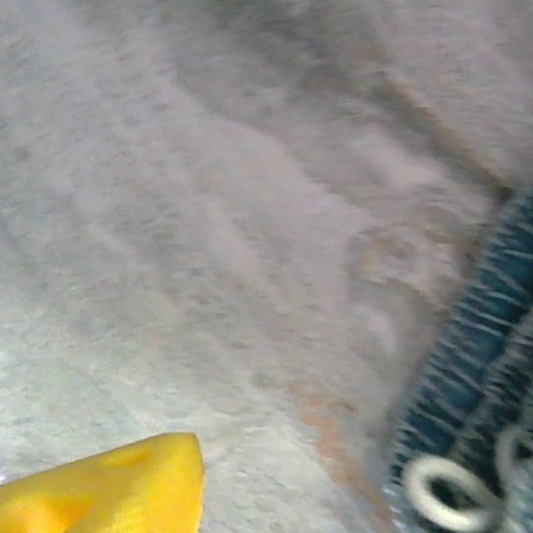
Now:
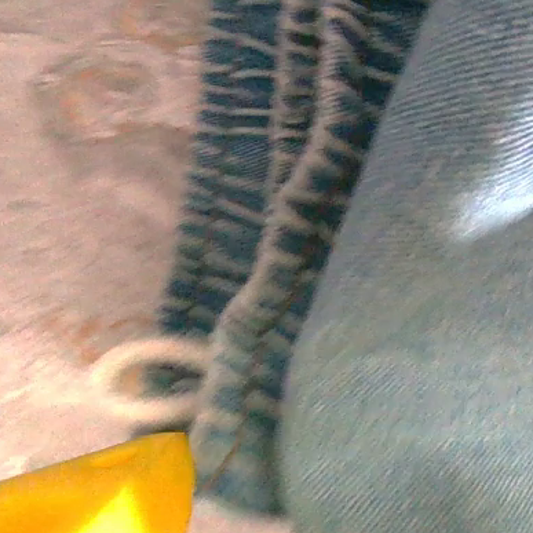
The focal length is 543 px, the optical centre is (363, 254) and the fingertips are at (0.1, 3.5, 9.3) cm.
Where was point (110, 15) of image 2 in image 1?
[410, 212]
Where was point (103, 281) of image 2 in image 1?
[336, 372]
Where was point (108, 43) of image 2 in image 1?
[402, 227]
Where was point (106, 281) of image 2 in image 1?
[338, 373]
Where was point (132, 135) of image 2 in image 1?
[392, 286]
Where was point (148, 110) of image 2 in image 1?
[406, 274]
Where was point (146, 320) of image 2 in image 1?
[352, 407]
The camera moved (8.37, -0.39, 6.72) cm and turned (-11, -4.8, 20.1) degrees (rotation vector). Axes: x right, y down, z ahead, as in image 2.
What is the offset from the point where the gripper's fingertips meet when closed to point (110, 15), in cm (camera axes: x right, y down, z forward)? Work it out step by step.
Same point in image 1: (410, 212)
Lens distortion: small
Corrected for the turn = (410, 212) rotated by (11, 4.8, -20.1) degrees = (421, 83)
Shift in x = 421 − 110 = 311 px
Pixels from centre = 421 − 363 = 58 px
Depth = (focal length × move right − pixels from centre × move ahead) / shift = (543 × 8.37 − 58 × 6.72) / 311 = (4544.91 − 389.76) / 311 = 4155.15 / 311 = 13.4 cm
Right of the camera = (x − centre x) × depth / focal length = (110 − 363) × 13.4 / 543 = -6.2 cm
Down from the camera = (y − centre y) × depth / focal length = (15 − 254) × 13.4 / 543 = -5.9 cm
From the fingertips = (right, down, depth) − fingertips = (-6.2, -5.9, 13.4) − (0.1, 3.5, 9.3) = (-6.3, -9.4, 4.1) cm
Between the fingers? no
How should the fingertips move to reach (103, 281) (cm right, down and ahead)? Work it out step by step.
Same point in image 1: (336, 372)
Lens distortion: small
Corrected for the turn = (336, 372) rotated by (11, 4.8, -20.1) degrees = (404, 262)
Shift in x = 404 − 103 = 301 px
Pixels from centre = 404 − 363 = 41 px
Depth = (focal length × move right − pixels from centre × move ahead) / shift = (543 × 8.37 − 41 × 6.72) / 301 = (4544.91 − 275.52) / 301 = 4269.39 / 301 = 14.2 cm
Right of the camera = (x − centre x) × depth / focal length = (103 − 363) × 14.2 / 543 = -6.8 cm
Down from the camera = (y − centre y) × depth / focal length = (281 − 254) × 14.2 / 543 = 0.7 cm
From the fingertips = (right, down, depth) − fingertips = (-6.8, 0.7, 14.2) − (0.1, 3.5, 9.3) = (-6.9, -2.8, 4.9) cm
Between the fingers? no
